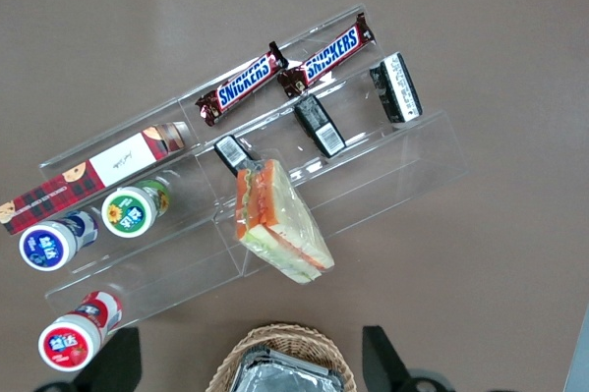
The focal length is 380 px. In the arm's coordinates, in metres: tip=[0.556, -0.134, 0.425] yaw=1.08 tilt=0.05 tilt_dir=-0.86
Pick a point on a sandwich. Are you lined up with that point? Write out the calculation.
Sandwich: at (279, 221)
Spot straight below the gripper: (271, 228)
Error right in the picture ≈ 0.007 m
Error up in the picture ≈ 0.005 m
Picture right, in the arm's axes = (cos(yaw), sin(yaw)) = (cos(1.08), sin(1.08)) = (0.471, 0.882)
Picture up, in the arm's axes = (-sin(yaw), cos(yaw)) = (-0.882, 0.471)
Move = error right × picture right + error up × picture up = 0.007 × (0.471, 0.882) + 0.005 × (-0.882, 0.471) = (-0.001, 0.009) m
New position = tip + move = (0.556, -0.134) + (-0.001, 0.009) = (0.555, -0.125) m
Distance to move = √((-0.001)² + 0.009²) = 0.009 m
Lined up (within 0.02 m)? 0.009 < 0.02, so yes
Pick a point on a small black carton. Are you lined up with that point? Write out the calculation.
Small black carton: at (230, 150)
Spot straight below the gripper: (271, 228)
Error right in the picture ≈ -0.049 m
Error up in the picture ≈ 0.062 m
Picture right, in the arm's axes = (cos(yaw), sin(yaw)) = (cos(1.08), sin(1.08)) = (0.471, 0.882)
Picture up, in the arm's axes = (-sin(yaw), cos(yaw)) = (-0.882, 0.471)
Move = error right × picture right + error up × picture up = -0.049 × (0.471, 0.882) + 0.062 × (-0.882, 0.471) = (-0.078, -0.014) m
New position = tip + move = (0.556, -0.134) + (-0.078, -0.014) = (0.478, -0.148) m
Distance to move = √((-0.078)² + (-0.014)²) = 0.079 m
Lined up (within 0.02 m)? 0.079 ≥ 0.02, so no
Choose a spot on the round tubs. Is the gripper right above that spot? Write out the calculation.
Round tubs: at (132, 209)
Spot straight below the gripper: (271, 228)
Error right in the picture ≈ -0.156 m
Error up in the picture ≈ 0.002 m
Picture right, in the arm's axes = (cos(yaw), sin(yaw)) = (cos(1.08), sin(1.08)) = (0.471, 0.882)
Picture up, in the arm's axes = (-sin(yaw), cos(yaw)) = (-0.882, 0.471)
Move = error right × picture right + error up × picture up = -0.156 × (0.471, 0.882) + 0.002 × (-0.882, 0.471) = (-0.075, -0.137) m
New position = tip + move = (0.556, -0.134) + (-0.075, -0.137) = (0.481, -0.271) m
Distance to move = √((-0.075)² + (-0.137)²) = 0.156 m
Lined up (within 0.02 m)? 0.156 ≥ 0.02, so no
